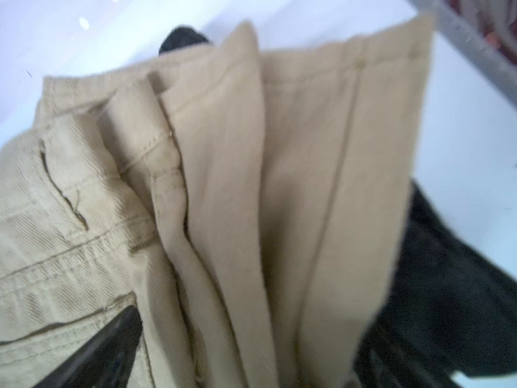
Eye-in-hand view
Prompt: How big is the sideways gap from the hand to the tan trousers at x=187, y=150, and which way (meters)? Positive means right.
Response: -0.030

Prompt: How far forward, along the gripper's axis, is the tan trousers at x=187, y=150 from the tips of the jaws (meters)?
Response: 0.046

